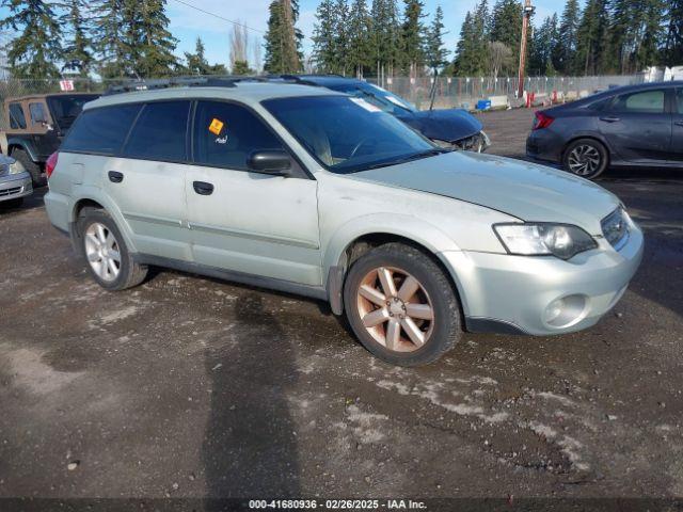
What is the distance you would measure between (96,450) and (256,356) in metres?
1.16

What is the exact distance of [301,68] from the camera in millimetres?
51719

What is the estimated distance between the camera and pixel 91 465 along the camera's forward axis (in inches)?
108

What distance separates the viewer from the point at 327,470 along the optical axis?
261cm

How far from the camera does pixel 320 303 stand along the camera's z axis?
4.63 metres

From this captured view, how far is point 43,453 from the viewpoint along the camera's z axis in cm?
285

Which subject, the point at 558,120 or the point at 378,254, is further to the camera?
the point at 558,120

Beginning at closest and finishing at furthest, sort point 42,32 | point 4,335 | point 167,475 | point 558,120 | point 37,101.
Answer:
1. point 167,475
2. point 4,335
3. point 558,120
4. point 37,101
5. point 42,32

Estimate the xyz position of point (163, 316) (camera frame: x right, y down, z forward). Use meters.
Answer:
(-1.42, 0.48, 4.54)

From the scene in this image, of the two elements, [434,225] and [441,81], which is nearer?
[434,225]

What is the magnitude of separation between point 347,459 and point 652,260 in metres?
3.89

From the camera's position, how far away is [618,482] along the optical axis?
8.05 ft

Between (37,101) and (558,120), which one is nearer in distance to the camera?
(558,120)

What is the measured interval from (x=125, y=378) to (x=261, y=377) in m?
0.87

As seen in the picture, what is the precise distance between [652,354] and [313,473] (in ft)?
7.53

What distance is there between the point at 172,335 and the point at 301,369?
46.2 inches

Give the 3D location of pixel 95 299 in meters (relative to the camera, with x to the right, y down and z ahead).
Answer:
(-2.17, 0.38, 5.02)

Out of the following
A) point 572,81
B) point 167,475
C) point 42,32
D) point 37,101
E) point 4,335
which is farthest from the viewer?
point 572,81

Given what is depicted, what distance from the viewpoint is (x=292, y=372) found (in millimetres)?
3520

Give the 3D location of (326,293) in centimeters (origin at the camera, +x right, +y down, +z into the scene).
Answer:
(-10, 25, 380)

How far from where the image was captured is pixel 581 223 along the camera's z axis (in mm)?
3223

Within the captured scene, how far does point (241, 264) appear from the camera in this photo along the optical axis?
13.5 feet

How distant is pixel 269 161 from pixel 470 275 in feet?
4.75
